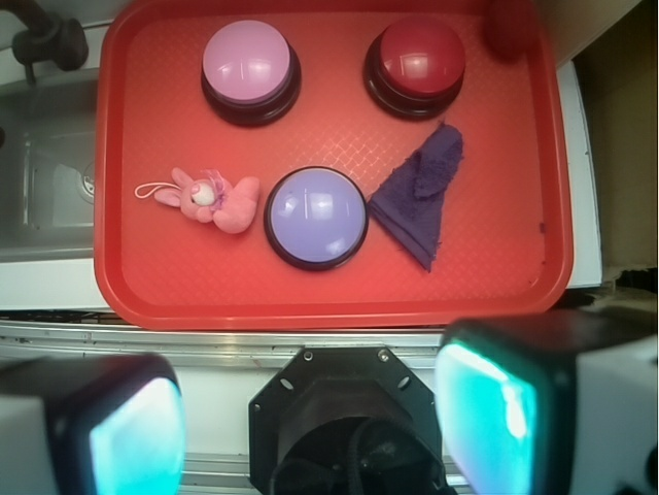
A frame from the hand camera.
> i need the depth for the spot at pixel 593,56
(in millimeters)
Approximately 288 millimeters.
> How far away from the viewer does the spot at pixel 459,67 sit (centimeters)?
26.7 centimeters from the camera.
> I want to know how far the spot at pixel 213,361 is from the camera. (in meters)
0.284 meters or so.
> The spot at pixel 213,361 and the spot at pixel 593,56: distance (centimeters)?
I get 44.8 centimeters.
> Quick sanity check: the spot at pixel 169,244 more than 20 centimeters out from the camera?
yes
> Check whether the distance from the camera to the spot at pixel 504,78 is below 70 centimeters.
yes
